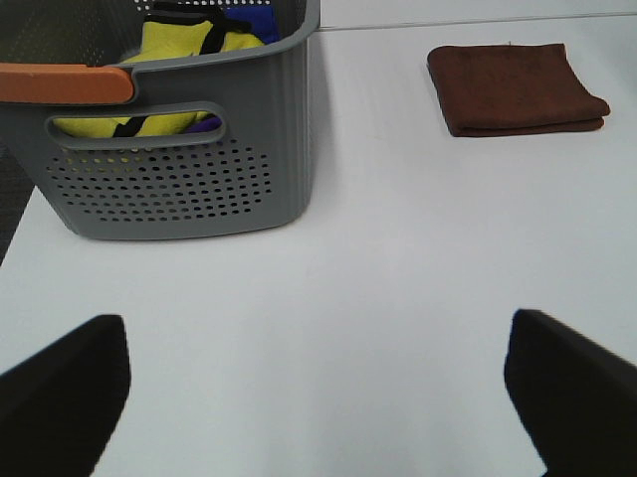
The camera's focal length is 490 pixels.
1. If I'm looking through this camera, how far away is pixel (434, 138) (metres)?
Around 0.514m.
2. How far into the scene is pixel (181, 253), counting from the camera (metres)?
Around 0.431m.
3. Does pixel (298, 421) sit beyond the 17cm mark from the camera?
Yes.
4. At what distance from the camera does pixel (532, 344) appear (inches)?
Around 4.3in.
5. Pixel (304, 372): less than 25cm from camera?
No.
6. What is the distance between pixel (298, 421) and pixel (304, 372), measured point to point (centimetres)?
Around 3.5cm.
